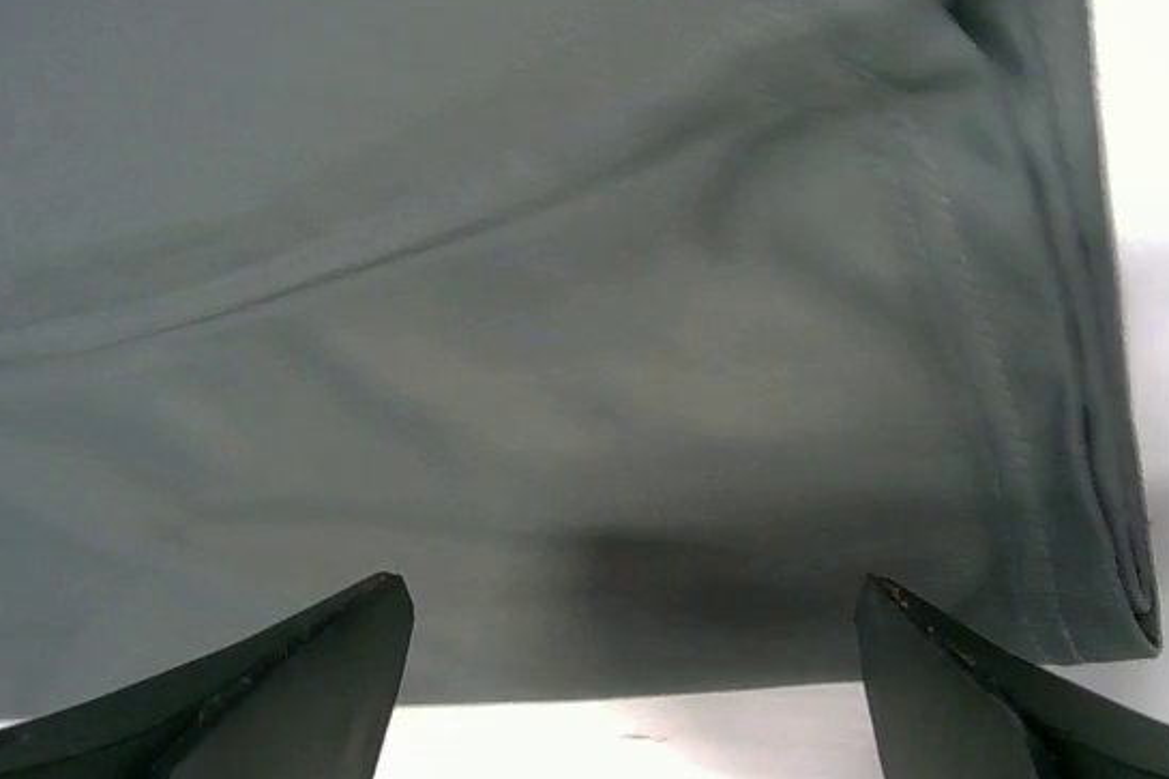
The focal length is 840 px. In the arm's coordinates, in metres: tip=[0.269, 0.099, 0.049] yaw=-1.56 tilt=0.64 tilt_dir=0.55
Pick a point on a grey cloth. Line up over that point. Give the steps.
Grey cloth: pixel (635, 310)
Where the gripper would land: (701, 520)
Gap right in the picture ~ -0.015 m
Gap up in the picture ~ 0.044 m
Picture right, in the arm's axes = (cos(yaw), sin(yaw)) = (cos(-1.56), sin(-1.56)) = (0.011, -1.000)
Picture up, in the arm's axes = (-sin(yaw), cos(yaw)) = (1.000, 0.011)
Move = gap right * picture right + gap up * picture up = -0.015 * (0.011, -1.000) + 0.044 * (1.000, 0.011) = (0.044, 0.015) m
Goal = tip + move = (0.269, 0.099) + (0.044, 0.015) = (0.313, 0.114) m
Distance to move = sqrt(0.044**2 + 0.015**2) = 0.046 m
Lined up to begin with (within 0.02 m)? 0.046 >= 0.02, so no
